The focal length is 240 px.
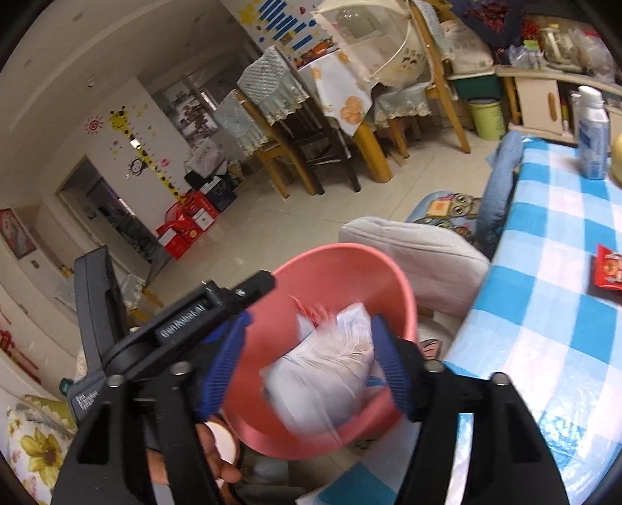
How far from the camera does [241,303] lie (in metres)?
0.153

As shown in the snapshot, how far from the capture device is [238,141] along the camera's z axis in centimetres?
154.2

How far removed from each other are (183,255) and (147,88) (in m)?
2.886

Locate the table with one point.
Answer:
(546, 312)

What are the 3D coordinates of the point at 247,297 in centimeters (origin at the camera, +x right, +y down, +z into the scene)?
(-4.3, 3.0, 15.8)

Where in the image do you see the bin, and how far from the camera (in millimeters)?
[349,269], 276 millimeters

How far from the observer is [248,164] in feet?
10.702

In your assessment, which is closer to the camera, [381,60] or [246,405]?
[246,405]

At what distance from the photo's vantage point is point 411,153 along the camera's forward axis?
4.538 ft

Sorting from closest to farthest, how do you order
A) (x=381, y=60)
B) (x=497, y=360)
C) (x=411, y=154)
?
(x=497, y=360)
(x=381, y=60)
(x=411, y=154)

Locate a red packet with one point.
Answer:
[611, 269]

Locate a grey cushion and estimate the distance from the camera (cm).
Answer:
(420,249), 27.1 cm

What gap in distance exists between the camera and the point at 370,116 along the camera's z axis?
3.969 feet

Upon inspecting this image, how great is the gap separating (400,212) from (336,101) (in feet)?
2.020

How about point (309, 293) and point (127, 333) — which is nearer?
point (127, 333)

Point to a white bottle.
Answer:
(593, 131)

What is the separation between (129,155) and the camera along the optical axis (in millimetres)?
2262

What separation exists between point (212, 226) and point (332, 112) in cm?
212.2

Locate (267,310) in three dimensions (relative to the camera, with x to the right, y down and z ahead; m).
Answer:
(-0.055, 0.073, 0.297)

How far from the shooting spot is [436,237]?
10.05 inches

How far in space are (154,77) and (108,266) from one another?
4366mm

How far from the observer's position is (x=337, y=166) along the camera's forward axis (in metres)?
1.801
